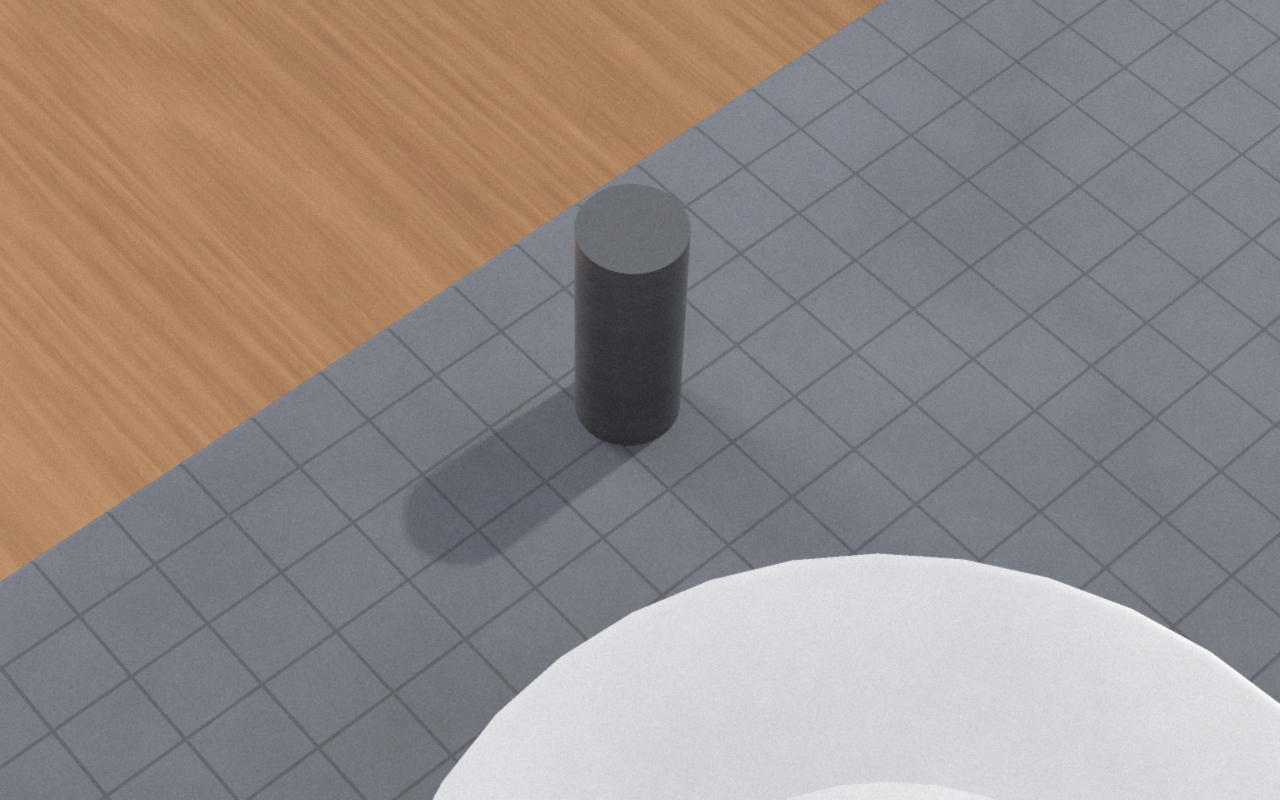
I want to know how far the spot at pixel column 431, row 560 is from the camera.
about 51.0 cm

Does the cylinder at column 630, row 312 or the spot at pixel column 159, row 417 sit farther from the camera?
the spot at pixel column 159, row 417

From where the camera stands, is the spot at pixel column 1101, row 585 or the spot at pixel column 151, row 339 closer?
the spot at pixel column 1101, row 585

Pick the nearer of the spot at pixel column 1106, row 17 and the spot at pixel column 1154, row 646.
the spot at pixel column 1154, row 646

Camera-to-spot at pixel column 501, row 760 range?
about 46.1 cm

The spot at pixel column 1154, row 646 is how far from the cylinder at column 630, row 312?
about 12.9 cm

